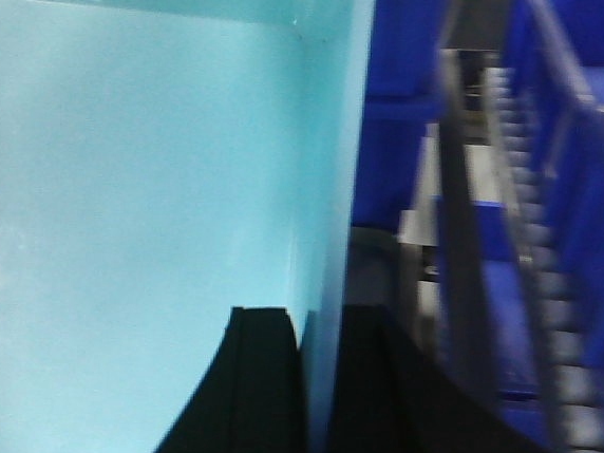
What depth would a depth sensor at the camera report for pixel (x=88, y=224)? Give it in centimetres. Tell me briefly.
Looks like 18.7 centimeters.
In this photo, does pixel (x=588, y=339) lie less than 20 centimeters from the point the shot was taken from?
no
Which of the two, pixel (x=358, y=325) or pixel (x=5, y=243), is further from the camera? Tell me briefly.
Pixel (x=5, y=243), I'd say.
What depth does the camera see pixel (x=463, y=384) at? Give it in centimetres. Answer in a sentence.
It's about 37.0 centimeters away.
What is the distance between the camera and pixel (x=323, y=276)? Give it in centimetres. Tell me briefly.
About 9.5 centimeters.
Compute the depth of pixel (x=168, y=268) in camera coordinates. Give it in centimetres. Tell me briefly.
Close to 18.6 centimeters.
